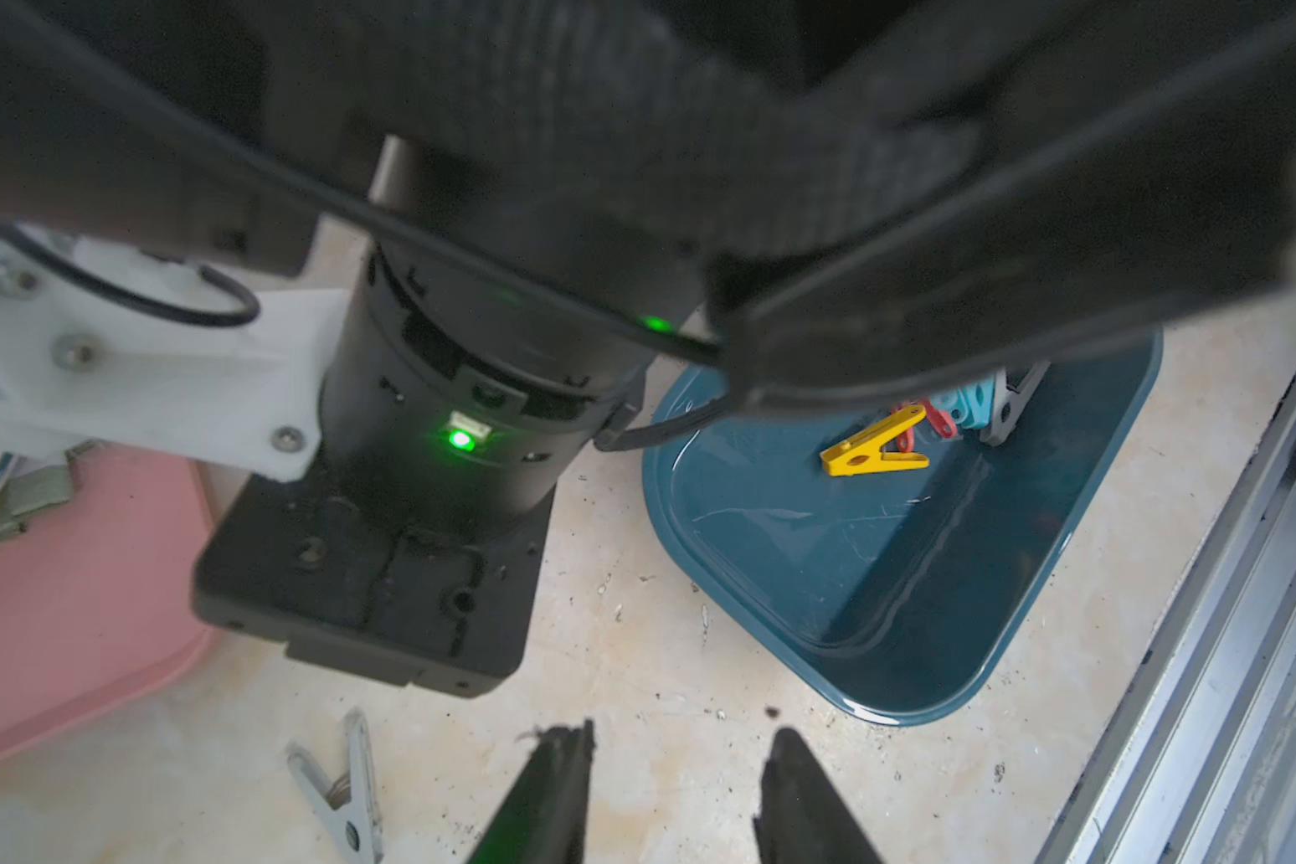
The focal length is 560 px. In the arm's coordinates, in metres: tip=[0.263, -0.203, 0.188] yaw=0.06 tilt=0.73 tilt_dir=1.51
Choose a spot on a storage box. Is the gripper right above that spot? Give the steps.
Storage box: pixel (876, 579)
Spot straight below the gripper: (613, 635)
Gap right in the picture ≈ 0.131 m
Gap up in the picture ≈ 0.023 m
Picture right, in the arm's axes = (cos(yaw), sin(yaw)) = (cos(0.06), sin(0.06)) = (0.998, 0.060)
Picture up, in the arm's axes = (-sin(yaw), cos(yaw)) = (-0.060, 0.998)
Move = gap right × picture right + gap up × picture up = 0.131 × (0.998, 0.060) + 0.023 × (-0.060, 0.998) = (0.129, 0.031) m
Goal = tip + move = (0.263, -0.203) + (0.129, 0.031) = (0.392, -0.172) m
Length of the move = √(0.129² + 0.031²) = 0.133 m
Lined up (within 0.02 m)? 0.133 ≥ 0.02, so no
